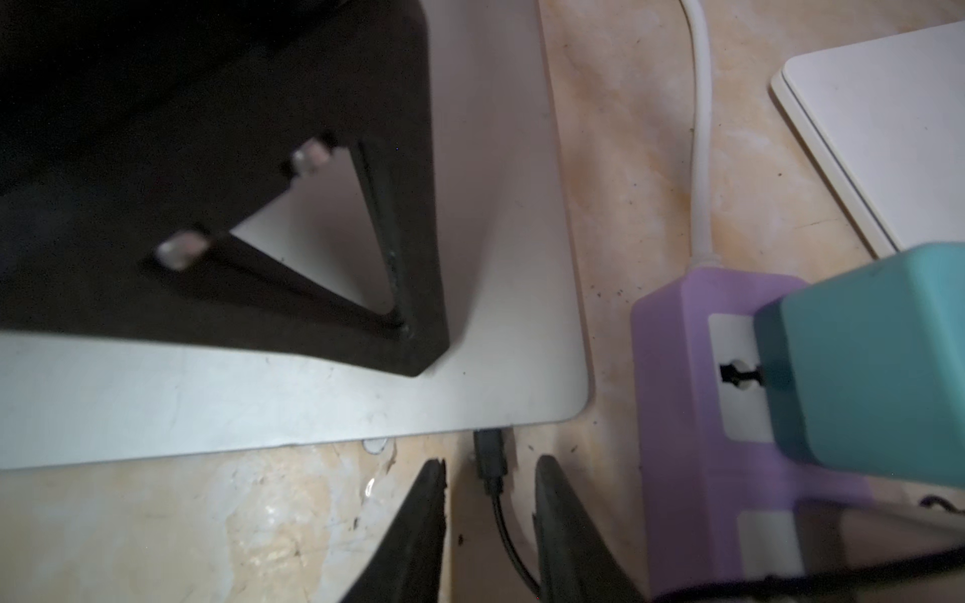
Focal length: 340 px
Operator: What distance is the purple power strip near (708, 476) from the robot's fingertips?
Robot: That's about 2.4 in.
